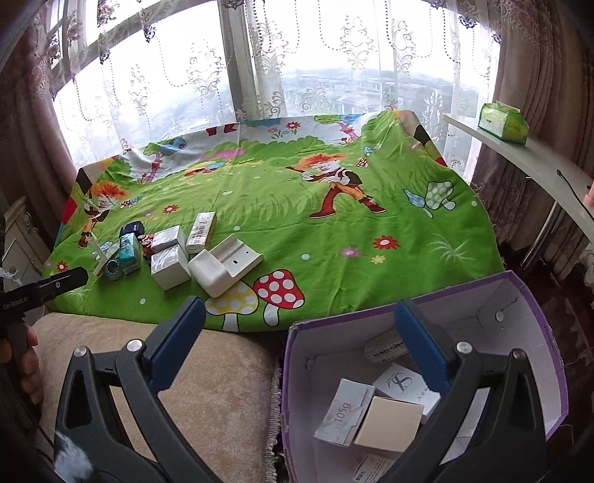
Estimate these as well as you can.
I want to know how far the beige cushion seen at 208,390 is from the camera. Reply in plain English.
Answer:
The depth is 0.137m.
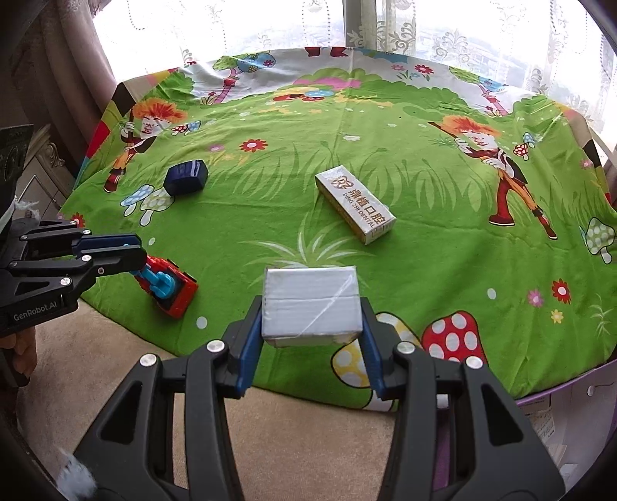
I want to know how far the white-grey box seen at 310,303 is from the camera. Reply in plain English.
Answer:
The depth is 0.102m.
